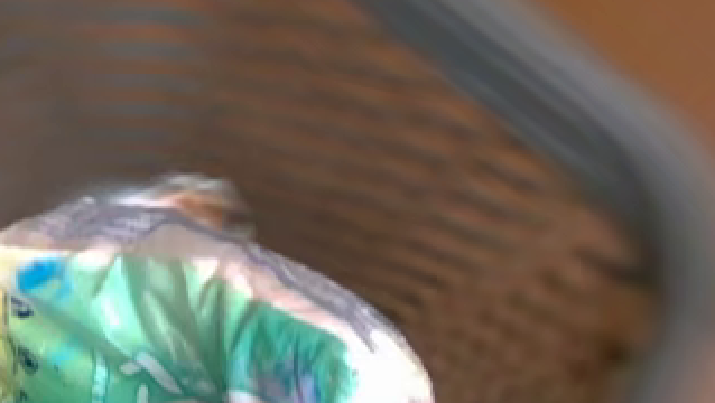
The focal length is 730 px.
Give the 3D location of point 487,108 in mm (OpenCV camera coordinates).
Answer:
(53, -38, 305)

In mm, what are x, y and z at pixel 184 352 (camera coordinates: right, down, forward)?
(-19, 17, 80)

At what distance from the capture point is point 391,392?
0.236 ft

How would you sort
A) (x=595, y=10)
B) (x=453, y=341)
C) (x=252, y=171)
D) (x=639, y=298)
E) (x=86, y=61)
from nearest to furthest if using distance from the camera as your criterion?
(x=639, y=298) → (x=86, y=61) → (x=453, y=341) → (x=252, y=171) → (x=595, y=10)

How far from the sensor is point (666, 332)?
0.254 meters

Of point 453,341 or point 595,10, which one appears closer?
point 453,341

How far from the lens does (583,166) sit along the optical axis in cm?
29.1

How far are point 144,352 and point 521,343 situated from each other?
0.264 meters

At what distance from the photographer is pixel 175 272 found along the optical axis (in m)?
0.080

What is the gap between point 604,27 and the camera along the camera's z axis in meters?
0.570

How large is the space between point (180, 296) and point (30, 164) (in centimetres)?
32.3

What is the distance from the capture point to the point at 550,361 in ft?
0.995

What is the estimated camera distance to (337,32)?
1.088ft

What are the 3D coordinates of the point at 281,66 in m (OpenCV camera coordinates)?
(-0.039, -0.068, 0.363)

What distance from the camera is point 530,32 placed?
0.292 meters

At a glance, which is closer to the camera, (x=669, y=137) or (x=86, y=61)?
(x=669, y=137)

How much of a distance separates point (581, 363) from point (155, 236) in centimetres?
23.4

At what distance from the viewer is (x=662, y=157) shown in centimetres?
27.7

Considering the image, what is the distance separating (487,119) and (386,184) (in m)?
0.077

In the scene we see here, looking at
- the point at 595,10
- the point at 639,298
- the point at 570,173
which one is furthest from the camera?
the point at 595,10

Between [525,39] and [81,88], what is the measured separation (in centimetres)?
21.5

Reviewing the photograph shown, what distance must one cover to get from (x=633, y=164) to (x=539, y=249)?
0.057 meters

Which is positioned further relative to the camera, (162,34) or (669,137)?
(162,34)
